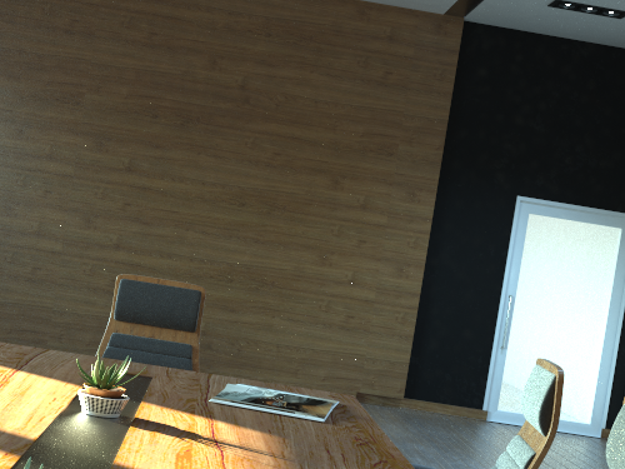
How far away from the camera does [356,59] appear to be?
10365 mm

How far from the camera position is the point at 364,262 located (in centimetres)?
1037

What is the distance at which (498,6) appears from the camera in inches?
387

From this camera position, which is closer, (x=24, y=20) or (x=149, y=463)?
(x=149, y=463)

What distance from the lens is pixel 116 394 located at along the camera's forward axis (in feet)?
10.2

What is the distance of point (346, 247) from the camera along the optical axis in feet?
34.0

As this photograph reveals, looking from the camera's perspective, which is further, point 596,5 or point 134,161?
point 134,161

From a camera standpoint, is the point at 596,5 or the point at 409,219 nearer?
the point at 596,5

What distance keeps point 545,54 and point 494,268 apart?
6.84ft

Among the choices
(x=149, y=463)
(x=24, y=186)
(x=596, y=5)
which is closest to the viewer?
(x=149, y=463)

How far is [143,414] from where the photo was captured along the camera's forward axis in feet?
10.6

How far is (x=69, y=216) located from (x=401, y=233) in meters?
3.09

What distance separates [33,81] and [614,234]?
18.6 ft

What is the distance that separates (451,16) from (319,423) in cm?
745

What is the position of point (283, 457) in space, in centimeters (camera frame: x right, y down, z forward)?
(-8, 59, 292)

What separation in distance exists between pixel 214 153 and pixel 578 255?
3.60 meters

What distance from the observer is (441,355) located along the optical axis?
10530mm

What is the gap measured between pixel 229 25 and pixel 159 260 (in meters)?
2.27

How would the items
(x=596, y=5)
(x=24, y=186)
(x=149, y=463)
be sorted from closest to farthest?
(x=149, y=463)
(x=596, y=5)
(x=24, y=186)

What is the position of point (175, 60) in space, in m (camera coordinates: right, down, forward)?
(-1.26, -1.60, 10.22)

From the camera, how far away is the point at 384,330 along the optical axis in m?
10.4

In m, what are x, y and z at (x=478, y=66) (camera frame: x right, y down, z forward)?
(1.56, -1.58, 10.56)

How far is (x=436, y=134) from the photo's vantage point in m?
10.4
